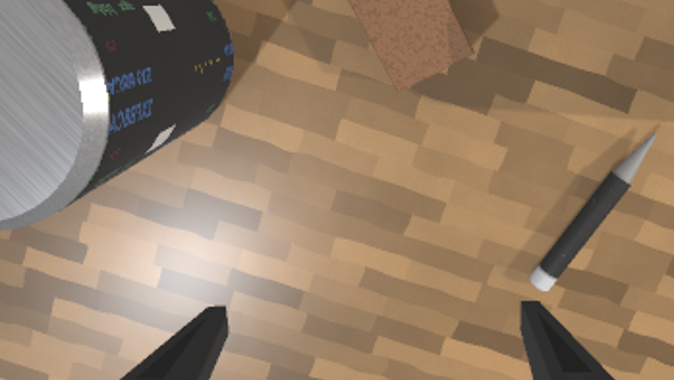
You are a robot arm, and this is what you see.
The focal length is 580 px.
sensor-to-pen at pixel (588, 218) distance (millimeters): 245
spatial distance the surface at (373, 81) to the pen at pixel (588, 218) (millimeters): 111
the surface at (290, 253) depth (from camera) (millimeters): 280
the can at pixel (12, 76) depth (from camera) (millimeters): 150
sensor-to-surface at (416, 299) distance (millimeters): 280
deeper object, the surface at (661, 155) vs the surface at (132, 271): surface at (132, 271)
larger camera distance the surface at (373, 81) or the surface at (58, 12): surface at (373, 81)
